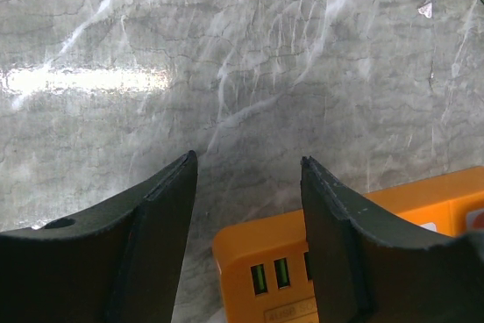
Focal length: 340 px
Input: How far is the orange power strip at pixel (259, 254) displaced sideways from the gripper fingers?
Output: right: 0.006 m
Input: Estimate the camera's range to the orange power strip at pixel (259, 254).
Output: about 0.129 m
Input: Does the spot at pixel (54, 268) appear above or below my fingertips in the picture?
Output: below
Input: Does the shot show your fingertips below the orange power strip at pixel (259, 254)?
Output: no
